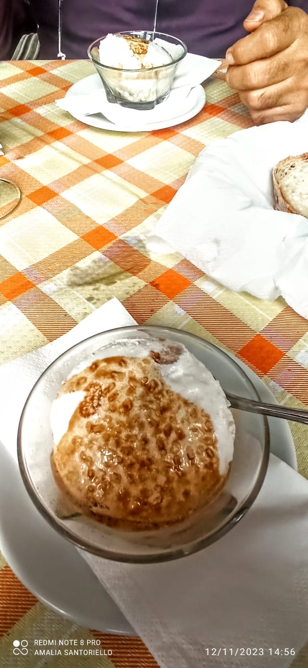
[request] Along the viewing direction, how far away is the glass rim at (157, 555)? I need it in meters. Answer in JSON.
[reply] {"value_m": 0.243}
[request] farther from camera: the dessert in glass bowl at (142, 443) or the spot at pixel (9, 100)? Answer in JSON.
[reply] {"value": "spot at pixel (9, 100)"}
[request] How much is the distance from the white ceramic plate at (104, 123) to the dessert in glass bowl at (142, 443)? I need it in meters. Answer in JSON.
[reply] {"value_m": 0.449}
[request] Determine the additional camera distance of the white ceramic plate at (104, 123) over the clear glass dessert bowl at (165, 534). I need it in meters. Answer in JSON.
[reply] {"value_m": 0.355}
